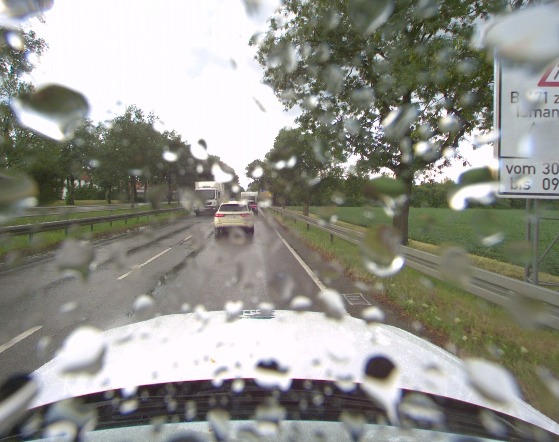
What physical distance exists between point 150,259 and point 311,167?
67.8 feet

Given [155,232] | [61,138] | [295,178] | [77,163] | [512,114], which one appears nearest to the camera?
[512,114]

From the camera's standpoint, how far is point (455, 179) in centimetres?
524

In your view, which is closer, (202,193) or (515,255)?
(515,255)

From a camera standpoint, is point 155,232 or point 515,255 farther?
point 515,255

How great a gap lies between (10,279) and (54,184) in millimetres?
37147

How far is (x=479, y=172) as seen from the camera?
507 centimetres

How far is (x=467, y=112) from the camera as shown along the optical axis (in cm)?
719

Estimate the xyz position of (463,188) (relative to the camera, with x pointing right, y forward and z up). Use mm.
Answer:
(2970, 5229, 548)

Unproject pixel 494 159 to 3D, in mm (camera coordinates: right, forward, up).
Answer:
(3259, 4936, 956)

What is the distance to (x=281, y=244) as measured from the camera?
10.0 metres

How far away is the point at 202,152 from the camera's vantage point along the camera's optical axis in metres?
56.6

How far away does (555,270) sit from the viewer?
43.5 ft

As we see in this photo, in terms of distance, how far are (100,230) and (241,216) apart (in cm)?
706

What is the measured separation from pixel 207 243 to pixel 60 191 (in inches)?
1423

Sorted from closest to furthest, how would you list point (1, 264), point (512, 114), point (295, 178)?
point (512, 114)
point (1, 264)
point (295, 178)

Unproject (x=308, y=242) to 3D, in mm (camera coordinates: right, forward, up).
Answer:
(861, 9816, -654)

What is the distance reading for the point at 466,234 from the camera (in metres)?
24.9

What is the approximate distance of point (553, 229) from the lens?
98.1 feet

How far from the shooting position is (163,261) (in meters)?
7.38

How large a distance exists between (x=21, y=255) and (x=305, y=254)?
7.96 meters

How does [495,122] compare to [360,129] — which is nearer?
[495,122]

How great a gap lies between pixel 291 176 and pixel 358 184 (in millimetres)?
6195
